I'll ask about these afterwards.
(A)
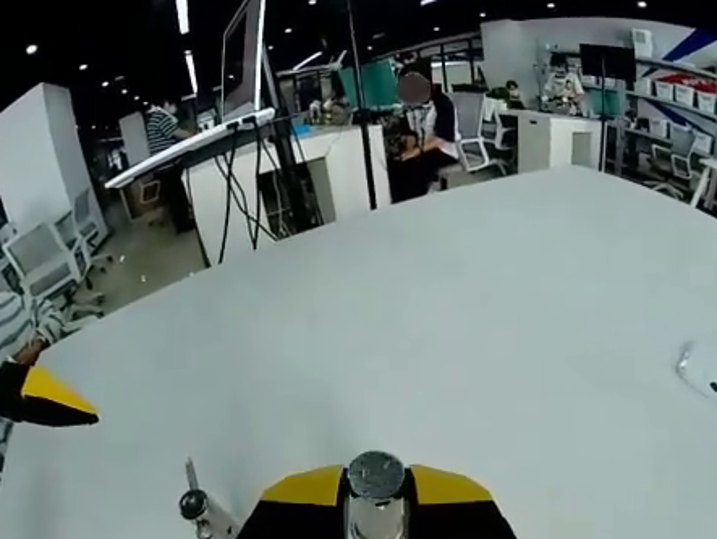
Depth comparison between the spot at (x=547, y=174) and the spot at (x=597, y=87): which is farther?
the spot at (x=597, y=87)
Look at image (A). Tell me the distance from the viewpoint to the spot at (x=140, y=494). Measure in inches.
5.8 inches
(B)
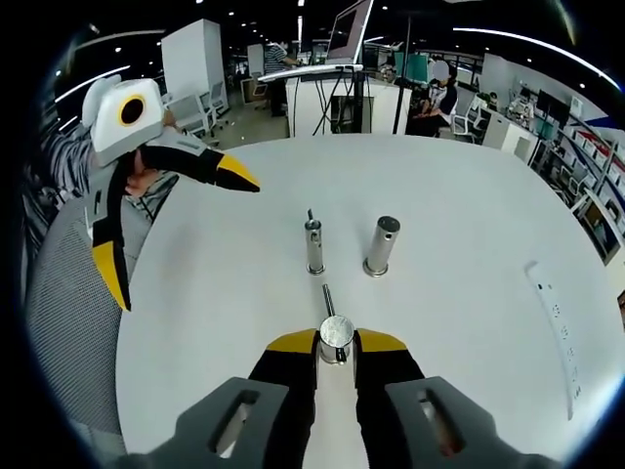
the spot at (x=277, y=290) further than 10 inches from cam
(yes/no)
no
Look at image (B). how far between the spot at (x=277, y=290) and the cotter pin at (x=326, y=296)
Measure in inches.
1.9 inches
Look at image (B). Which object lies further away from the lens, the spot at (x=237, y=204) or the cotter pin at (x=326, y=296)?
the spot at (x=237, y=204)
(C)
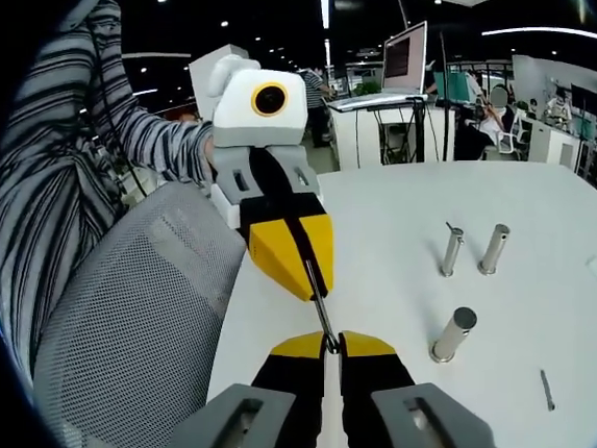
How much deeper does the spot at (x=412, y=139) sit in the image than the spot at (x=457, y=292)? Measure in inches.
65.8 inches
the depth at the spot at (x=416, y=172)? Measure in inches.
17.9 inches
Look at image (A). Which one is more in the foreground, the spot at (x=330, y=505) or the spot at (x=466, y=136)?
the spot at (x=330, y=505)
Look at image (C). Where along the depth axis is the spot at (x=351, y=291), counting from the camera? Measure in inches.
9.2 inches
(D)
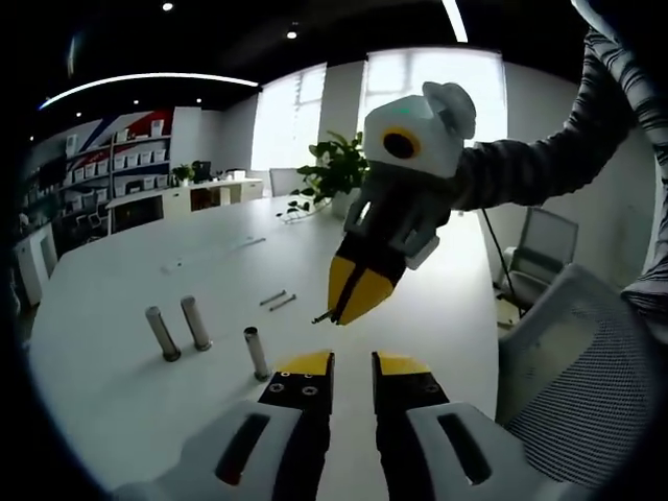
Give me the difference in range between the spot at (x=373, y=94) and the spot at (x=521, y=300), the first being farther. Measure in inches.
53.5 inches
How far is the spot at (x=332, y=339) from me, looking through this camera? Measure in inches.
10.2 inches
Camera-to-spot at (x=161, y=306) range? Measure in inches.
9.8 inches
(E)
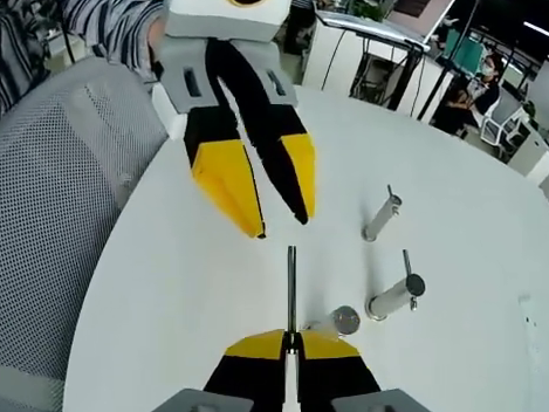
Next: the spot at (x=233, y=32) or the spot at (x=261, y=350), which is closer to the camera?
the spot at (x=261, y=350)
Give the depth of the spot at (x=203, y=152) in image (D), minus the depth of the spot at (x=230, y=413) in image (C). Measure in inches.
154.5 inches
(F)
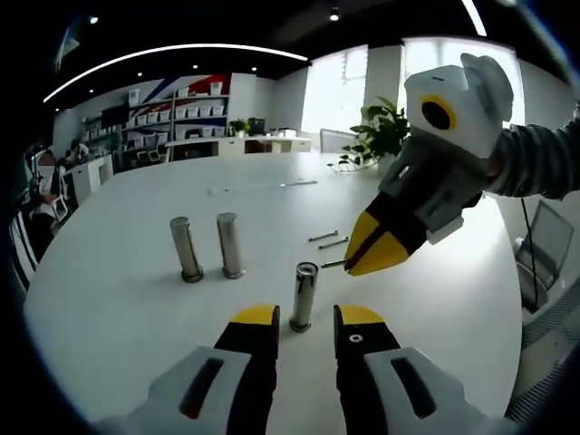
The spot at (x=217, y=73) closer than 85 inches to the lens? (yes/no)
no
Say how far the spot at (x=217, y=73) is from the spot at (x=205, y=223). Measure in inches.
225.3 inches
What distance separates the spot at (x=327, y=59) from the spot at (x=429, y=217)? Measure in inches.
178.1 inches
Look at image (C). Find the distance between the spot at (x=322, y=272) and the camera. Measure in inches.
4.4 inches
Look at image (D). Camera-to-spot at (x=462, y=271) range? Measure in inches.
19.2 inches
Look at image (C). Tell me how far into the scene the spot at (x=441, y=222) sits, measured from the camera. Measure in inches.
11.5 inches
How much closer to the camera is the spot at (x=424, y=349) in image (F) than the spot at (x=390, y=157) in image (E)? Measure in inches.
9.9 inches
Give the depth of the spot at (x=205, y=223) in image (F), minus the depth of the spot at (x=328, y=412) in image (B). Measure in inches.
6.0 inches
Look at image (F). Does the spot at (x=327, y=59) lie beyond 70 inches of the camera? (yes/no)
yes
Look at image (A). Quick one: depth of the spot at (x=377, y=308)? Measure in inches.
11.5 inches
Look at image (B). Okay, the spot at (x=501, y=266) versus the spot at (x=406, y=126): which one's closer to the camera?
the spot at (x=501, y=266)
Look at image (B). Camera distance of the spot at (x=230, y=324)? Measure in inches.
6.6 inches
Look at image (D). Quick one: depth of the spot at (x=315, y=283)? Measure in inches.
15.1 inches
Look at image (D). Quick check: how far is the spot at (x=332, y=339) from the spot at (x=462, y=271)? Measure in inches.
15.0 inches
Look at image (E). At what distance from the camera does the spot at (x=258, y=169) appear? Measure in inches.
11.8 inches
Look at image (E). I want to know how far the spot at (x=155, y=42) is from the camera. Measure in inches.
5.3 inches
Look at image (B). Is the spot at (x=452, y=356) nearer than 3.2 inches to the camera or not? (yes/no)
no
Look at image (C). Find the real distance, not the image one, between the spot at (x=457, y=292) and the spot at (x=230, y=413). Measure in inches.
9.7 inches
